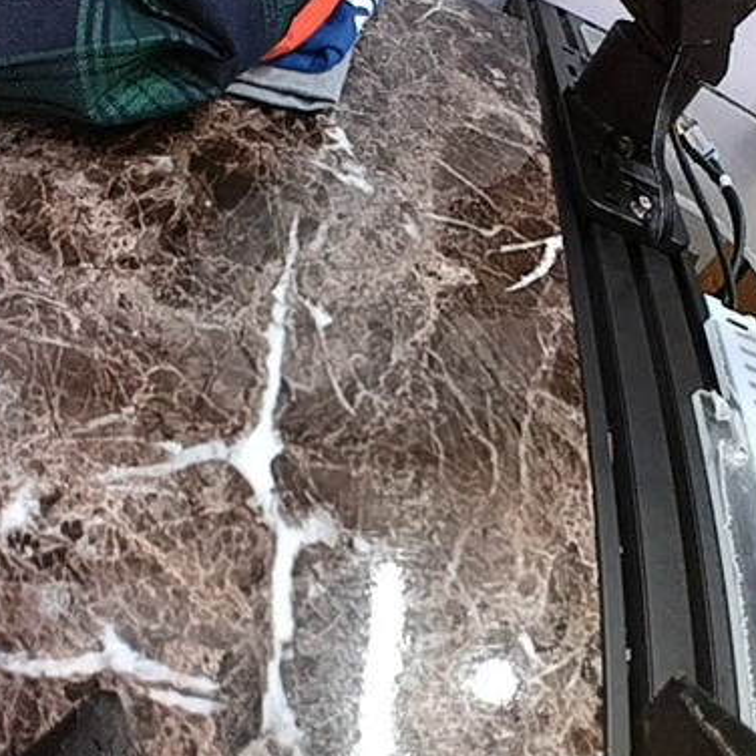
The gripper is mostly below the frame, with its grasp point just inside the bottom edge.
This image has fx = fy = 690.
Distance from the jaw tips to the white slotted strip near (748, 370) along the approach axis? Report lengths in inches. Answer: 8.3in or so.
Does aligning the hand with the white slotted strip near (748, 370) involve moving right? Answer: Yes
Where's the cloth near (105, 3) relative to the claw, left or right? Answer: Left, that's it.
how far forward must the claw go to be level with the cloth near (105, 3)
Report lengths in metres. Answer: Looks like 0.160m.
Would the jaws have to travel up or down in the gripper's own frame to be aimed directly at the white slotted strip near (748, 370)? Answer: The gripper should go down.
